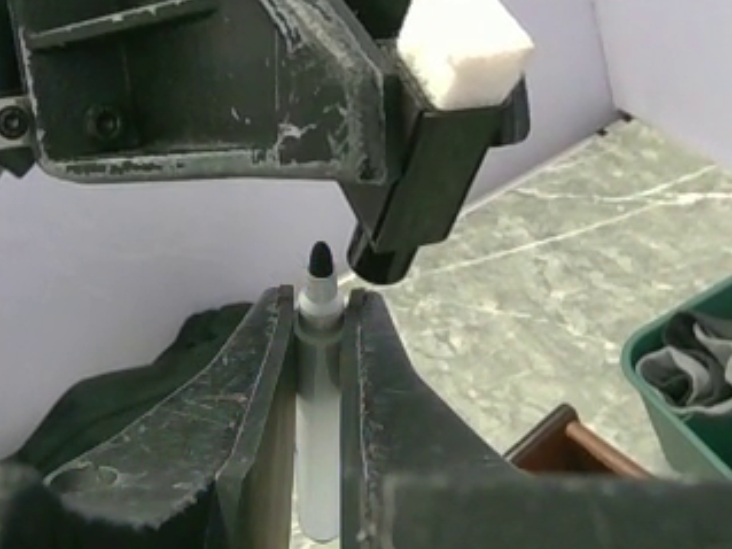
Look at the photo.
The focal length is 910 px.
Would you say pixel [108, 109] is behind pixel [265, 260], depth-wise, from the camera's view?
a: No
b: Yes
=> a
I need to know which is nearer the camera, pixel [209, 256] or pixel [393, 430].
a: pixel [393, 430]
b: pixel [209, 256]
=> a
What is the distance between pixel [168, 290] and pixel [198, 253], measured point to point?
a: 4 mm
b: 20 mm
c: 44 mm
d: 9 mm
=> c
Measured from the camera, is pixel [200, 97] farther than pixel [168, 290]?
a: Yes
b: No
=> b
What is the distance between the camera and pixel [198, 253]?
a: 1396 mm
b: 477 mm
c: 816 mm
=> c
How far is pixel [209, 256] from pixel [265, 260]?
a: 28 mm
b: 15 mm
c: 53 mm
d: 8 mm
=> c
